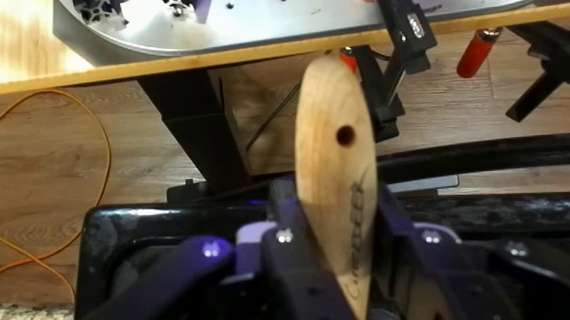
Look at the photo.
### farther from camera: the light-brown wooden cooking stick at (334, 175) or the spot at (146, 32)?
spot at (146, 32)

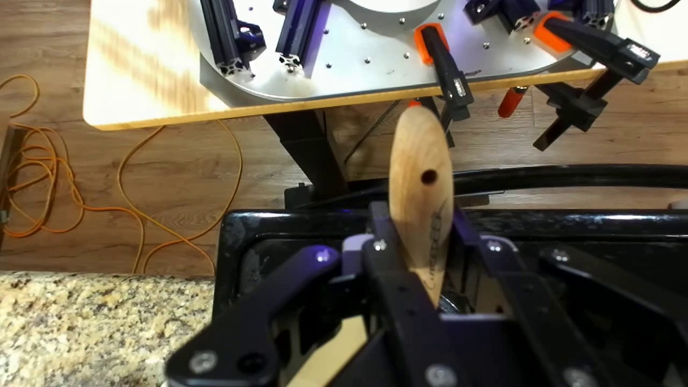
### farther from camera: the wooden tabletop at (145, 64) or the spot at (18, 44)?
spot at (18, 44)

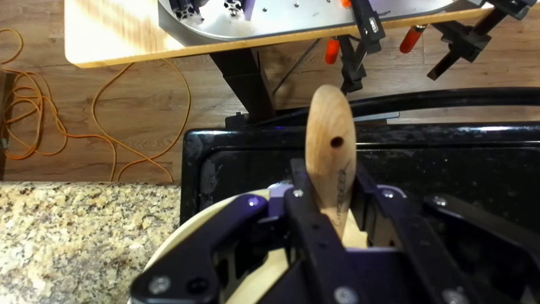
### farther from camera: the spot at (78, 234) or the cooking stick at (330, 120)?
spot at (78, 234)

